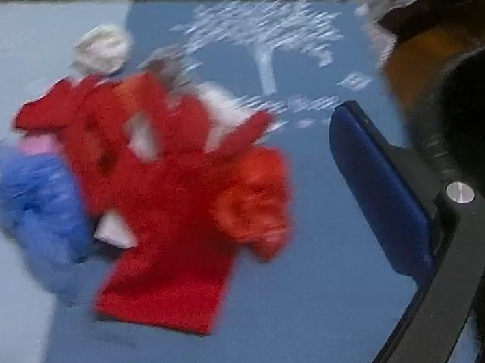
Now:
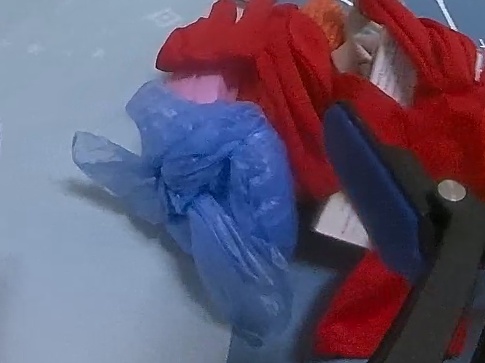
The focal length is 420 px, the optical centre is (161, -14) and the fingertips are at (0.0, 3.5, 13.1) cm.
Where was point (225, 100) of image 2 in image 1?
[48, 152]
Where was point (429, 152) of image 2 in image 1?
[168, 194]
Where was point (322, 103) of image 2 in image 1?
[106, 156]
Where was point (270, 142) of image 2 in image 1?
[67, 178]
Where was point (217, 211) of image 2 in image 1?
[35, 219]
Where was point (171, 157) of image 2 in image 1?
[6, 186]
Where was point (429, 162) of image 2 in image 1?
[168, 200]
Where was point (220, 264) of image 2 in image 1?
[39, 253]
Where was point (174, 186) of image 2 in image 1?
[10, 204]
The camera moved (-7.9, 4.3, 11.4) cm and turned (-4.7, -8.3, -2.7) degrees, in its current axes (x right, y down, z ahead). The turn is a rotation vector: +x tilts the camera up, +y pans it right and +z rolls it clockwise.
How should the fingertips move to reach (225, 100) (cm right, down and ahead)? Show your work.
Match in image 1: (48, 152)
Lens distortion: too large to triangulate
Depth by eye ≈ 18.6 cm
Right of the camera ≈ 2.9 cm
Down from the camera ≈ 5.3 cm
From the fingertips = (right, down, depth) − fingertips = (2.9, 5.3, 18.6) − (0.0, 3.5, 13.1) = (2.9, 1.8, 5.5) cm
Between the fingers? no
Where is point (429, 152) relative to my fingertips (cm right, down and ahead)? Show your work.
Match in image 1: (168, 194)
Lens distortion: too large to triangulate
Depth by eye ≈ 13.8 cm
Right of the camera ≈ 11.2 cm
Down from the camera ≈ 6.9 cm
From the fingertips = (right, down, depth) − fingertips = (11.2, 6.9, 13.8) − (0.0, 3.5, 13.1) = (11.2, 3.4, 0.7) cm
Between the fingers? no
